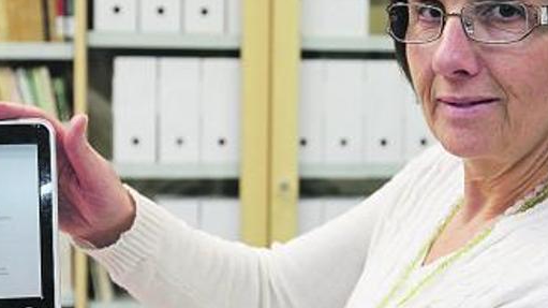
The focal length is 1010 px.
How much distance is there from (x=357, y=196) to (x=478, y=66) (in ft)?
5.94

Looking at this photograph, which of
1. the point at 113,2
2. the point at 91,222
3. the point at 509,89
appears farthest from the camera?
the point at 113,2

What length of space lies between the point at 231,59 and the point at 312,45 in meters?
0.22

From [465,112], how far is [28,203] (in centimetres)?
50

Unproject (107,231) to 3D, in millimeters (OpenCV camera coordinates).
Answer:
(-206, 96, 1249)

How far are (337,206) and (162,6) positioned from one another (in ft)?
2.35

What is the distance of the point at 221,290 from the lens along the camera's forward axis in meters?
1.36

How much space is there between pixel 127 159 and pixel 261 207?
1.25 feet

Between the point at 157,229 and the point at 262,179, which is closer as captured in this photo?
the point at 157,229

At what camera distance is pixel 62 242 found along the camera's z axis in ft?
8.71

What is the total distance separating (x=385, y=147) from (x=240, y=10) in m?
0.54

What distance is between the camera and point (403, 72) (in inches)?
50.2

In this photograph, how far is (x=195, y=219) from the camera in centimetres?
273

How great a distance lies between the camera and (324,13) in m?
2.74

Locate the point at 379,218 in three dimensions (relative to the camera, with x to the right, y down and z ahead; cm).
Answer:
(14, 9, 135)

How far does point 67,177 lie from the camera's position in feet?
4.04

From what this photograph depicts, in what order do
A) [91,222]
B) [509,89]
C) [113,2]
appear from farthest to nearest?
[113,2], [91,222], [509,89]

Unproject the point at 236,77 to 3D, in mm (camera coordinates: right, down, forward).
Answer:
(-100, -204, 2706)

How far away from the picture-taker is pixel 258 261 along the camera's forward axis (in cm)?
139

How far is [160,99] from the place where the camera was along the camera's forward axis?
8.83ft

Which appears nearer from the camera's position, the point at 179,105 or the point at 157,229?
the point at 157,229

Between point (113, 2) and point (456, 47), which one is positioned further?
point (113, 2)

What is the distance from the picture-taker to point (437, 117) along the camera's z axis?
3.57ft
